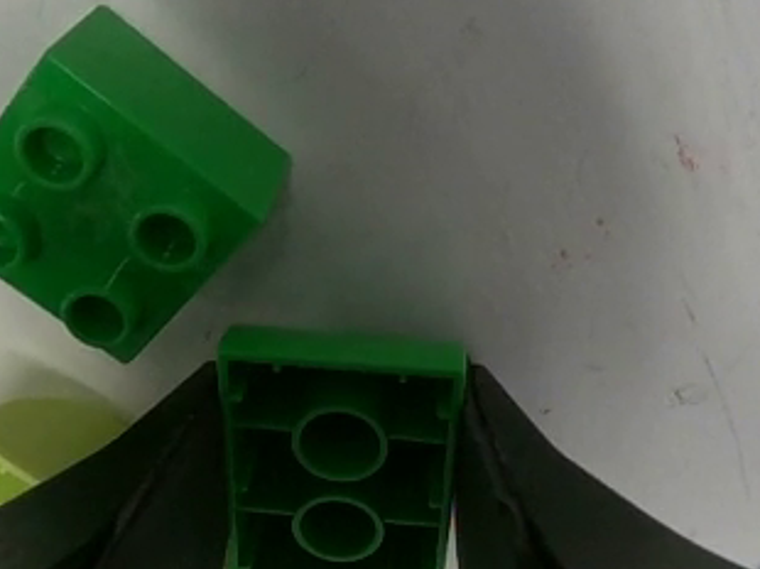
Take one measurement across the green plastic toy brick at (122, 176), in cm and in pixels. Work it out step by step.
Physical span ≈ 3.5 cm
Edge pixels: (25, 296), (198, 83)
Apparent span = √((198 - 25)² + (296 - 83)²) = 274 px
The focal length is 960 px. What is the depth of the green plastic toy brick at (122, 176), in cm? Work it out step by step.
Depth = focal length × physical span / apparent span = 960 × 3.5 / 274 = 12.3 cm
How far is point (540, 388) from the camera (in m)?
0.148
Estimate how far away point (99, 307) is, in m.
0.125
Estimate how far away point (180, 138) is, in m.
0.114
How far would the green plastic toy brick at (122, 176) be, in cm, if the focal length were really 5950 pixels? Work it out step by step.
Depth = focal length × physical span / apparent span = 5950 × 3.5 / 274 = 76.0 cm
